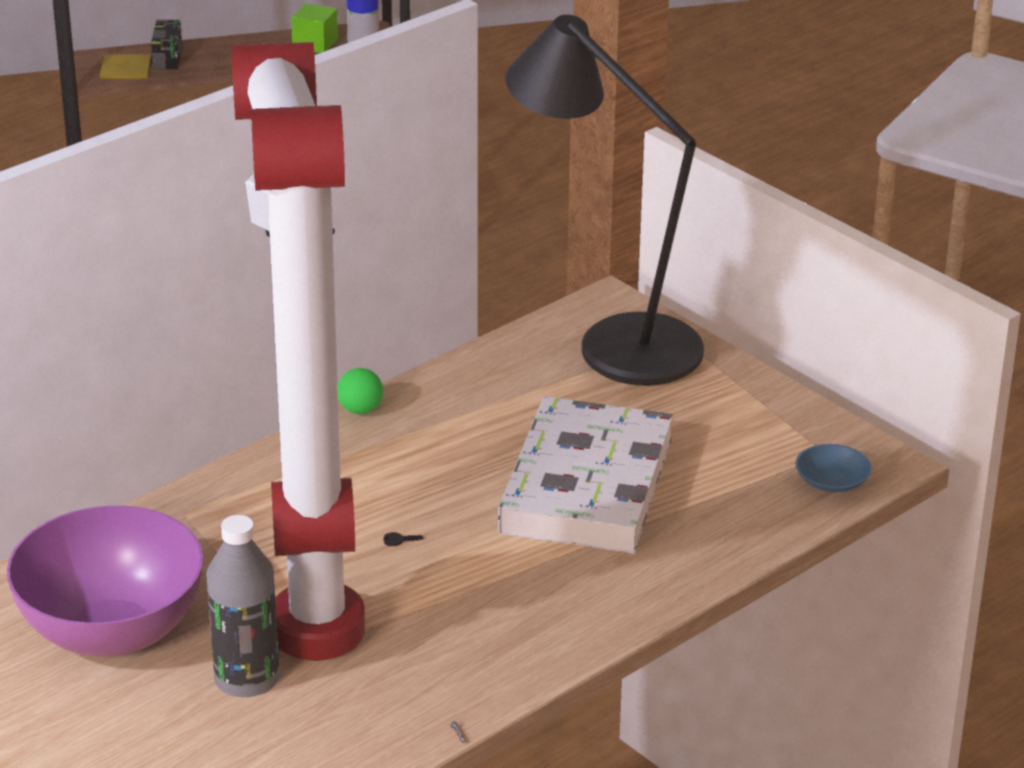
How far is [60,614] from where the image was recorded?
8.720 feet

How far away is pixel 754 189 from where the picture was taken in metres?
3.072

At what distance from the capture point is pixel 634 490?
2.800 meters

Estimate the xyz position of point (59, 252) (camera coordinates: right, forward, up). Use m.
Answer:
(-0.523, 2.975, 0.152)

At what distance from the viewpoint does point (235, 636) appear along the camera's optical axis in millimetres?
2522

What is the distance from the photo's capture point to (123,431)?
124.65 inches

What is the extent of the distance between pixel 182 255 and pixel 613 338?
52.9 cm

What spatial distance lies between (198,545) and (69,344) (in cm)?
50.5

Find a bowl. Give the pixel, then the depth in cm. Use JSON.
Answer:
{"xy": [833, 467], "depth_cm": 289.4}

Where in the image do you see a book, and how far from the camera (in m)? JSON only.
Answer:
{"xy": [586, 474], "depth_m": 2.824}

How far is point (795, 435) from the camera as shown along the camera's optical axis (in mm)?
2952

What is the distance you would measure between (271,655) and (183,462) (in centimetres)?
74.7

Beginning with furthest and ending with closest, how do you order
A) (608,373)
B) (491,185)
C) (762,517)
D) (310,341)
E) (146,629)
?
(491,185) > (608,373) > (762,517) > (146,629) > (310,341)

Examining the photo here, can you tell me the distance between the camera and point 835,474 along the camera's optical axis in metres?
2.883

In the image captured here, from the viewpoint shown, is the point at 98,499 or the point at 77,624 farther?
the point at 98,499

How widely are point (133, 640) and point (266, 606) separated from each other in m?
0.146

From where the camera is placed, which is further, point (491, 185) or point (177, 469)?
point (491, 185)

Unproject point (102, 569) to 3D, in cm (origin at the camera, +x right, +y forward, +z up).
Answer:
(-42.9, 269.9, -19.4)

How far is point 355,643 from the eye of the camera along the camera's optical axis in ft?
8.598
